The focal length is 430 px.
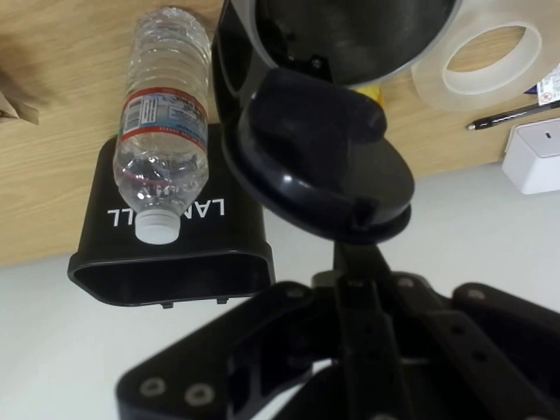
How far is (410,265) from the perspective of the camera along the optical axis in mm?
612

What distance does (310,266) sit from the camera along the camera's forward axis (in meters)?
0.653

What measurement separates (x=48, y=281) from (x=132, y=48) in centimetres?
58.0

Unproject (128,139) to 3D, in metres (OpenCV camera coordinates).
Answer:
(-0.104, -0.049, 0.294)

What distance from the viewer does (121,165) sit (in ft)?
0.970

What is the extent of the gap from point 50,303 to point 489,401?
830 mm

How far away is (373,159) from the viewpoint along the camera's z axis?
0.159 m

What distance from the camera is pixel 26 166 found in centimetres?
53.0

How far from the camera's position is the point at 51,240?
70.8 cm

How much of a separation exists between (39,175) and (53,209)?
90 mm

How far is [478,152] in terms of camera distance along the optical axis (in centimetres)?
56.7

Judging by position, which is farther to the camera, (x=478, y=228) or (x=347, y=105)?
(x=478, y=228)

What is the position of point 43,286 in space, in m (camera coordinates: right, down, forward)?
(-0.431, 0.140, 0.780)

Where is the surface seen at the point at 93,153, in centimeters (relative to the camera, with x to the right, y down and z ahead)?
(-22.6, -6.9, 51.8)

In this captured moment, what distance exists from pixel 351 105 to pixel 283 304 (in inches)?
3.64

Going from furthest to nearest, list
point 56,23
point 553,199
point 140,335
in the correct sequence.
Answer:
point 140,335, point 553,199, point 56,23

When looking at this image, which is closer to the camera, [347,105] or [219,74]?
[347,105]

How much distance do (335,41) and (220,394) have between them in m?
0.138

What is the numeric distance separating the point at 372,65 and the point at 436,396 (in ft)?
0.433

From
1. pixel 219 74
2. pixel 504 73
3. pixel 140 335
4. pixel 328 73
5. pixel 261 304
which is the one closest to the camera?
pixel 261 304

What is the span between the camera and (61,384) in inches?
27.43

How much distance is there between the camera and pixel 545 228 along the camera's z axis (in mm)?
582

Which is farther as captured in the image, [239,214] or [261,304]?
[239,214]
